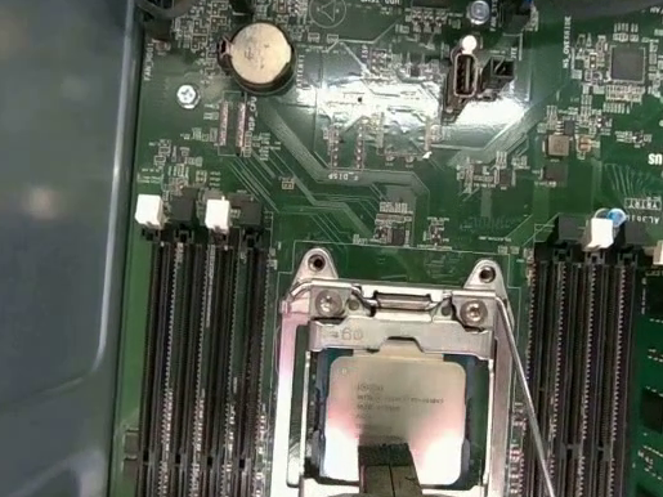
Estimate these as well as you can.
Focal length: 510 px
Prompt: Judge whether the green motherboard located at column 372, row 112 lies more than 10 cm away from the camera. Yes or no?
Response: Yes

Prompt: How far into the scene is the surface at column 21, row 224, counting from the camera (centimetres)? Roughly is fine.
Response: 12 cm

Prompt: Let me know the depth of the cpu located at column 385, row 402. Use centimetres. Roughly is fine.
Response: 16 cm

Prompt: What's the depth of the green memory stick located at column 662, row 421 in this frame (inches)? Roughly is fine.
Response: 6 in

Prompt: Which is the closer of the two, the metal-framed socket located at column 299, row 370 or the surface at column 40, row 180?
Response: The surface at column 40, row 180

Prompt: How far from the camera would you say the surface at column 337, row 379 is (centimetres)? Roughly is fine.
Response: 16 cm

